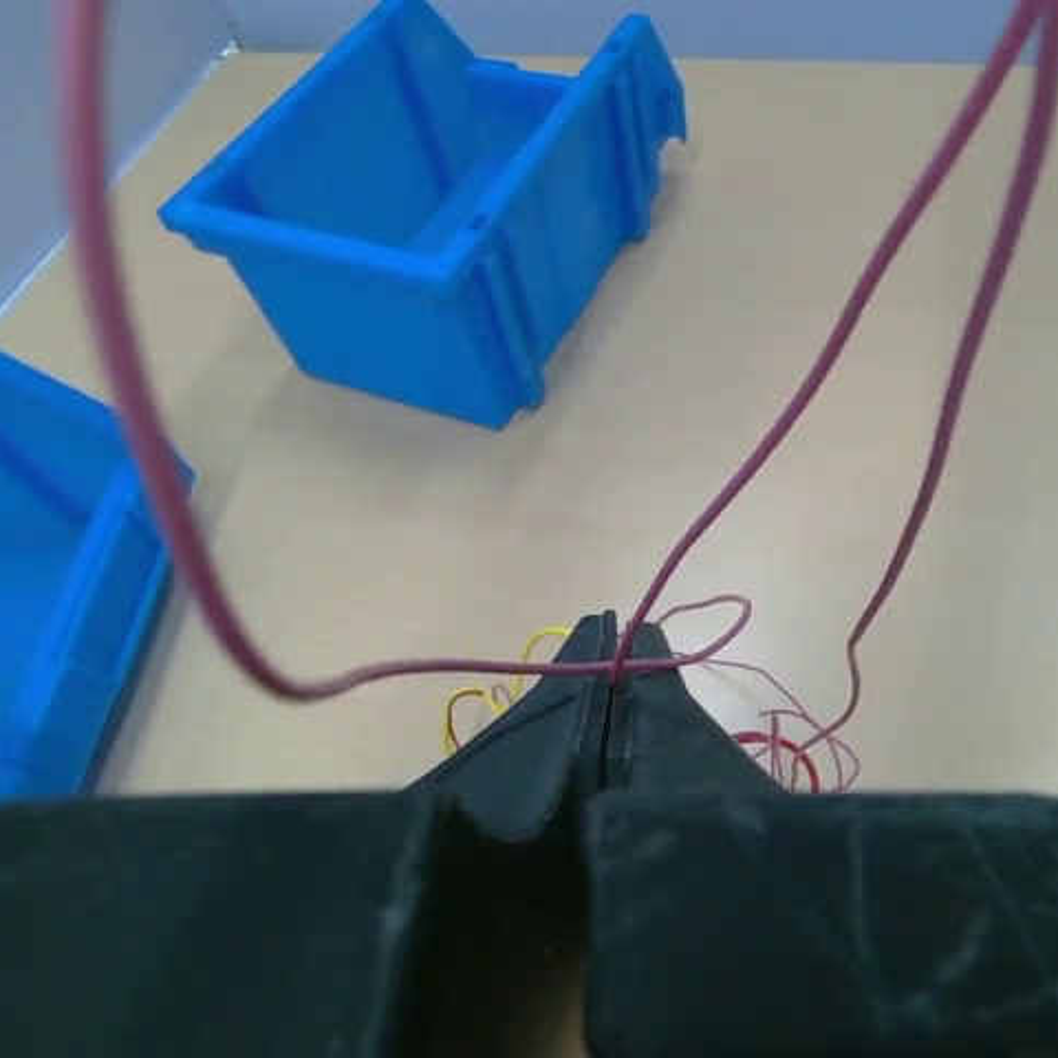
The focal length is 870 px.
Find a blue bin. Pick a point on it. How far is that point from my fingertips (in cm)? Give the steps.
Where the fingertips would meet: pixel (622, 635), depth ≈ 14.9 cm
Blue bin: pixel (422, 214), depth ≈ 52.6 cm
Ahead = object depth − fingertip depth = 52.6 − 14.9 = 37.7 cm
Right of the fingertips ≈ -13.8 cm
Down from the fingertips ≈ -21.6 cm
Distance = √(ahead² + right² + down²) = √(37.7² + (-13.8)² + (-21.6)²) = 45.6 cm
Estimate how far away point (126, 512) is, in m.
0.36
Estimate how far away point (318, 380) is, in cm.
47.0
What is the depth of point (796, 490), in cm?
40.0
